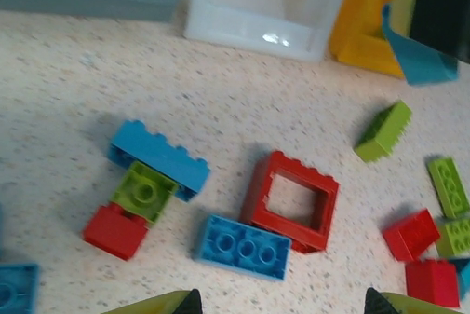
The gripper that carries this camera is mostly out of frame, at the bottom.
### What is the separation between the fingertips and the lime brick at (463, 234)? Tell me briefly.
The lime brick at (463, 234) is 33.2cm away.

### Given the gripper's current pointing direction, how far ahead of the fingertips is the long blue brick at (9, 285)? Tell me briefly.
7.0cm more.

### How far should the hand move laterally to line up with the green brick at (379, 140)? Tell me briefly.
For the green brick at (379, 140): 8.5cm right.

### How far must I translate sideways so my jaws align with the long blue brick at (9, 285)? Tell me briefly.
Approximately 14.3cm left.

### How far is the green brick at (379, 140) beyond where the jaws currently end, along the gripper axis? Tell me briefly.
About 24.2cm along the axis.

